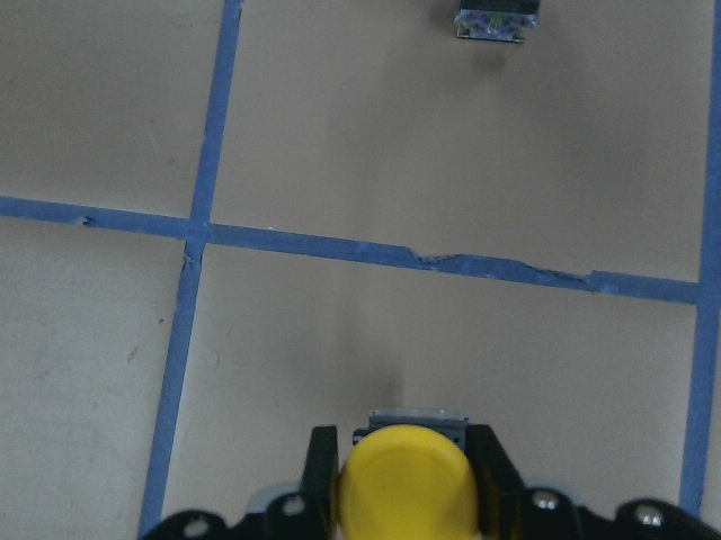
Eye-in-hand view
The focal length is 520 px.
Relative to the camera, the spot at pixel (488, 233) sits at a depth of 24.3 centimeters.
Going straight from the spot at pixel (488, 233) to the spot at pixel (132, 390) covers 18.6 centimeters.
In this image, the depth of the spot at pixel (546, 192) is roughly 24.1 centimeters.
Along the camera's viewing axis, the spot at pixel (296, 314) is 24.8 centimeters out.
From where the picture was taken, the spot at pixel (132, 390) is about 25.4 centimeters away.
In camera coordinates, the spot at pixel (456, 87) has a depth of 24.9 centimeters.
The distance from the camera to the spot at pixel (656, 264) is 23.4 centimeters.
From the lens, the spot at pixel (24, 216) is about 26.6 centimeters away.
